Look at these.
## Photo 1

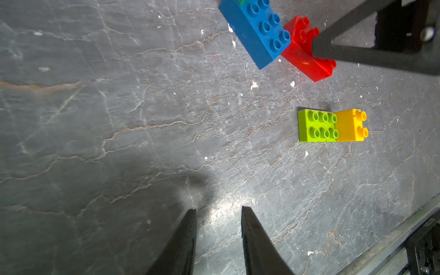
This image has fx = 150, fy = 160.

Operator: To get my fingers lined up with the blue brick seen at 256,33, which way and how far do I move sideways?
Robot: Right by 3.1 cm.
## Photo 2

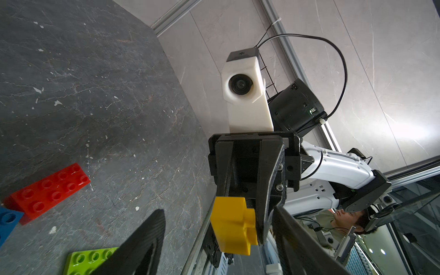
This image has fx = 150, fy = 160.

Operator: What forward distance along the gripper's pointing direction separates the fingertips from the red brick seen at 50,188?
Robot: ~6.7 cm.
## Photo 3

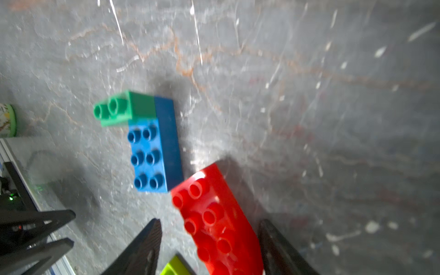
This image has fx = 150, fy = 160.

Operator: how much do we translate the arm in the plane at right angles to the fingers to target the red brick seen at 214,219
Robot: Right by 0.1 cm, up by 1.1 cm.
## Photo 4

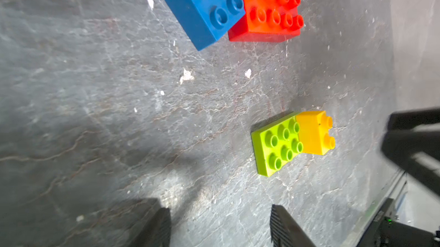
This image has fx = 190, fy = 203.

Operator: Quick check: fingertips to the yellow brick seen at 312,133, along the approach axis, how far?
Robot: ~6.6 cm.
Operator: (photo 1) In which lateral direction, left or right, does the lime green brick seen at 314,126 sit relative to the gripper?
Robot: Right.
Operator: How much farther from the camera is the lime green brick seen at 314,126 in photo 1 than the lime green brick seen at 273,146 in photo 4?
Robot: 2.6 cm.
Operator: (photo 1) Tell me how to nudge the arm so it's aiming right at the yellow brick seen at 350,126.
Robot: Right by 13.7 cm, up by 2.0 cm.
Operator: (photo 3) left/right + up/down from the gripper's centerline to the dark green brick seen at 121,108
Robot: Left by 5.4 cm, up by 6.2 cm.
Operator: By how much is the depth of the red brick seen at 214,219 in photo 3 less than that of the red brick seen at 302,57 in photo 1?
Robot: 7.4 cm.
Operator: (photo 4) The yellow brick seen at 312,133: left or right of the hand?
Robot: Right.
